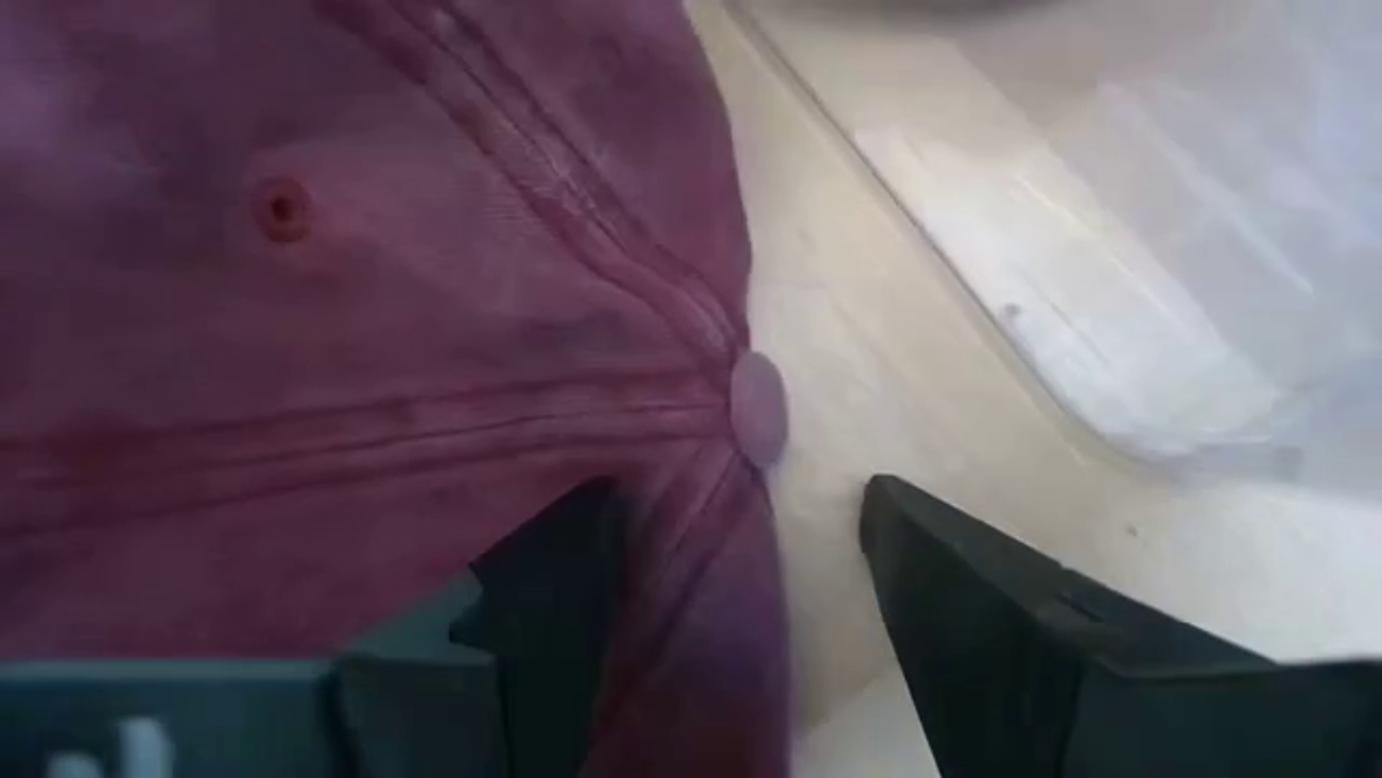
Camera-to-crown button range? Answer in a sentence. The depth is 4.5 inches.
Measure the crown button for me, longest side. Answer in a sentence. My estimate is 0.7 inches.
